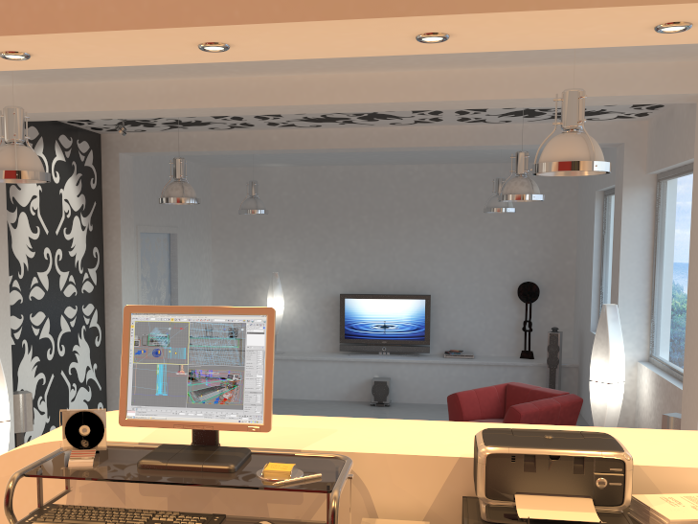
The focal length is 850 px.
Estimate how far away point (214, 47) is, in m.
2.752
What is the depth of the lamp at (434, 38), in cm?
263.1
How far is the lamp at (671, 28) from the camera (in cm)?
250.4
